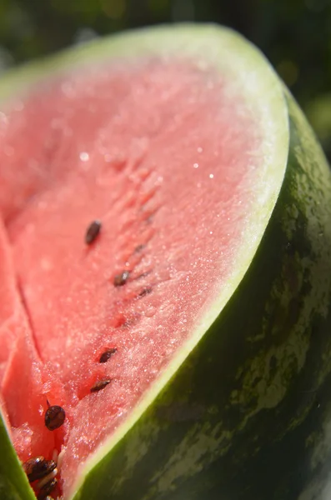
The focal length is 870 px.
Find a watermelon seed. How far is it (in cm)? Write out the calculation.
Pixel: (38, 467)
Edge pixels: (24, 471), (56, 464)
Apparent size = √((56 − 24)² + (471 − 464)²) = 33 px
Real size ≈ 1.1 cm
Distance = focal length × real size / apparent size = 870 × 1.1 / 33 = 29.0 cm
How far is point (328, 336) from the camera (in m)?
0.315
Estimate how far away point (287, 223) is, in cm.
30.6
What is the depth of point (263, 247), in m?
0.298
